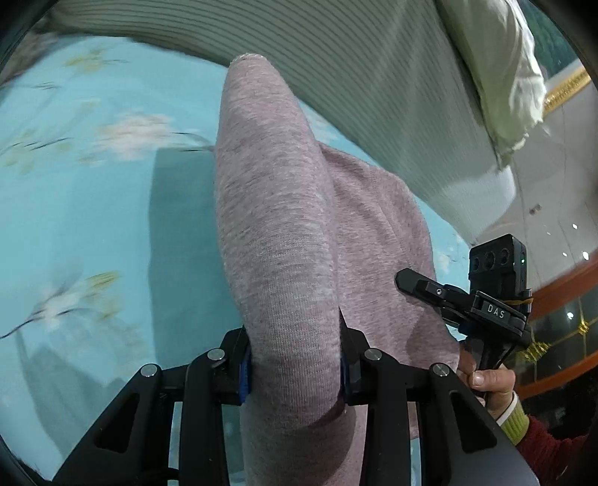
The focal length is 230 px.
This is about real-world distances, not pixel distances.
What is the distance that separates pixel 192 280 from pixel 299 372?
0.381 feet

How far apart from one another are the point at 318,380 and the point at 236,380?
0.101 feet

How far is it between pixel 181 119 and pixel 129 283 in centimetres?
16.6

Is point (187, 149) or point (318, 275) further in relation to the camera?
point (187, 149)

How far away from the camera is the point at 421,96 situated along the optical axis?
0.271 m

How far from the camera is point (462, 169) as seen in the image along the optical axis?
0.416 m

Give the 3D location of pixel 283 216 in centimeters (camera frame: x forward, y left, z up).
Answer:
(9.4, 0.5, 1.4)

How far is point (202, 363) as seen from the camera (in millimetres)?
74

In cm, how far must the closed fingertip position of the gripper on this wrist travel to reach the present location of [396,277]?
9.4

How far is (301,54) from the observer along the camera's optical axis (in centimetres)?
22.4

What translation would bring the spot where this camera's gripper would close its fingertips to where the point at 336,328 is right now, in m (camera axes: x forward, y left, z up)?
(-0.041, -0.017, 0.003)

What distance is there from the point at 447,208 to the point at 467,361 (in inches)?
19.93

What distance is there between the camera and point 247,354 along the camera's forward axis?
8.8 cm

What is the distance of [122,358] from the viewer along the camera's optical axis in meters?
0.108

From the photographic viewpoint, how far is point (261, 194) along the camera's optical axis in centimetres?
9.6

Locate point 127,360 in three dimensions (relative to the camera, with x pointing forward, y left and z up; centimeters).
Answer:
(11.0, 11.0, -7.2)

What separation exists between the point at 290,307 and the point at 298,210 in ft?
0.131

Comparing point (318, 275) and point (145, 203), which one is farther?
point (145, 203)

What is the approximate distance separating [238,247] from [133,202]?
123mm

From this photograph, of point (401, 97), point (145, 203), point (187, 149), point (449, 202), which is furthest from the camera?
point (449, 202)

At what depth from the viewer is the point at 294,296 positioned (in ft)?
0.279

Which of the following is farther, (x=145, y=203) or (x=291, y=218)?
(x=145, y=203)

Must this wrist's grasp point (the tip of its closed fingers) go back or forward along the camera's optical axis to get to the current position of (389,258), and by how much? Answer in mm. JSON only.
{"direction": "forward", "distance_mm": 49}

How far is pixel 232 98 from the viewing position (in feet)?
0.362

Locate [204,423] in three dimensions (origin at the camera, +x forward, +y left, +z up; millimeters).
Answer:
(48, 26, -49)

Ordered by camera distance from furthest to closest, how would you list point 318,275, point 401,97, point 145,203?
point 401,97 → point 145,203 → point 318,275

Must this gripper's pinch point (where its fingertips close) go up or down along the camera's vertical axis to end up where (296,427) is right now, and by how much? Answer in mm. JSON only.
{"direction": "down", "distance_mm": 39}
